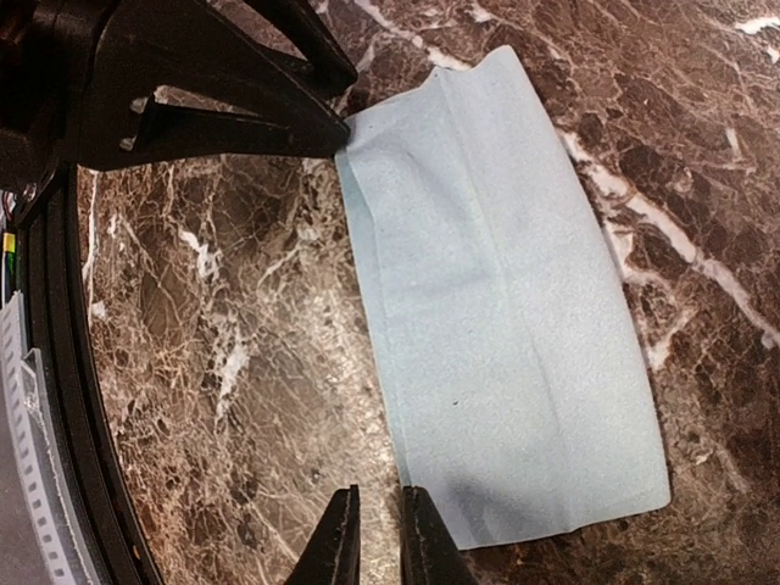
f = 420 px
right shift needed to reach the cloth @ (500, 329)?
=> yes
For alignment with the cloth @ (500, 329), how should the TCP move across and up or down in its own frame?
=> right: 0.031 metres; up: 0.034 metres
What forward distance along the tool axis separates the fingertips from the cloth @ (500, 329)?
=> 0.027 metres
